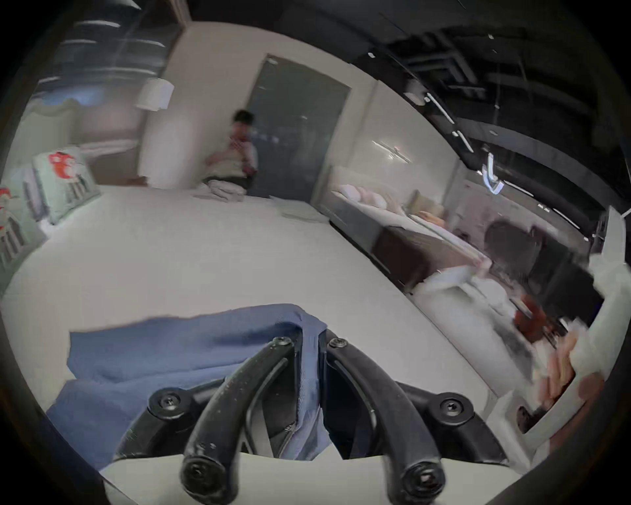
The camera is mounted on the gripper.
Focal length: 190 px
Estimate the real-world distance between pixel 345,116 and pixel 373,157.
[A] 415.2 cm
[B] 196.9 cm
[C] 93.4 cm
C
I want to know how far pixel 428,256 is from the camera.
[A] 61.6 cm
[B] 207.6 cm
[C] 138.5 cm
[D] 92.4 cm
C
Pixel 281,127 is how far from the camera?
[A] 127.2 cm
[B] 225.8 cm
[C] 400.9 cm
B
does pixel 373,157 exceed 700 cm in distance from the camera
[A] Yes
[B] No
B
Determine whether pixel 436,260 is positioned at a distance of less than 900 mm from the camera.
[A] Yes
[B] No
B
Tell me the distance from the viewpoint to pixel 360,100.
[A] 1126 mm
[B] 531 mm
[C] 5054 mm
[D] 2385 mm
D
